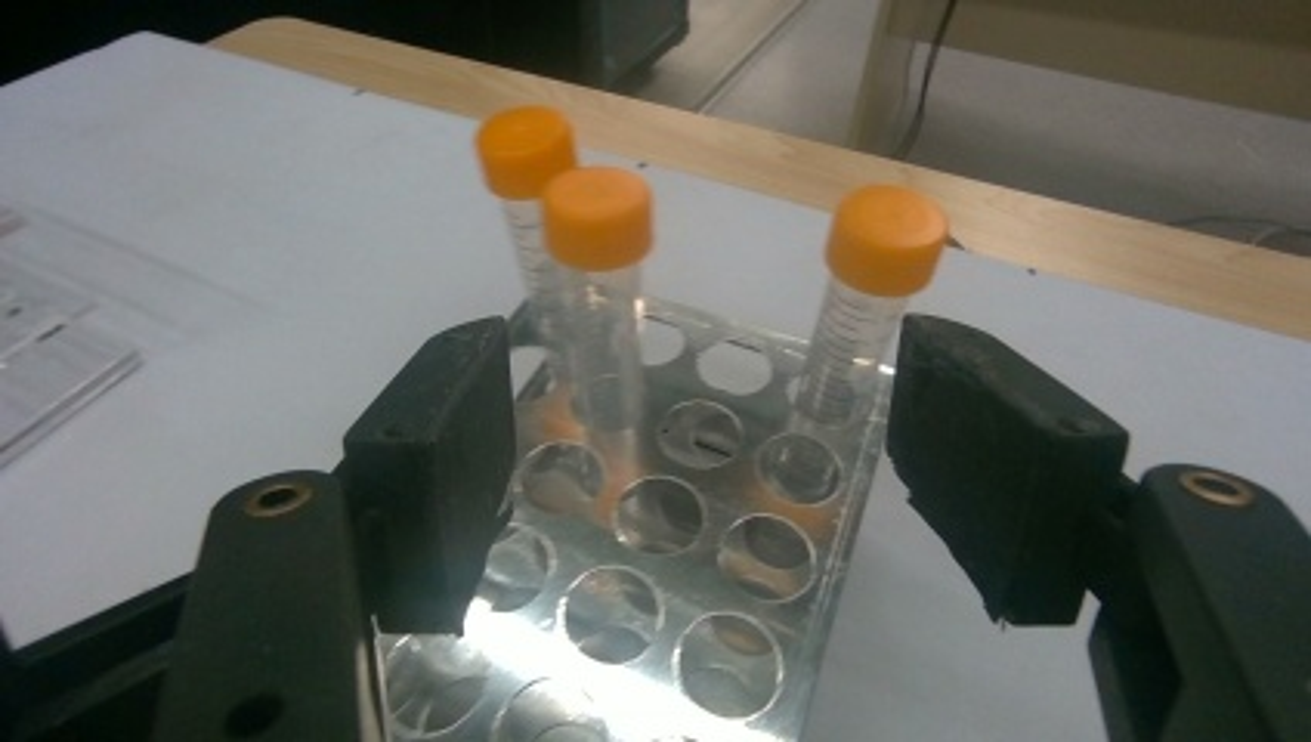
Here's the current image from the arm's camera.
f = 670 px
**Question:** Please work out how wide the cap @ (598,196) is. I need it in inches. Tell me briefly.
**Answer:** I'd estimate 0.8 in.

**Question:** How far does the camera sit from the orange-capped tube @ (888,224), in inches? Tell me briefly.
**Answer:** The camera is 5.0 in from the orange-capped tube @ (888,224).

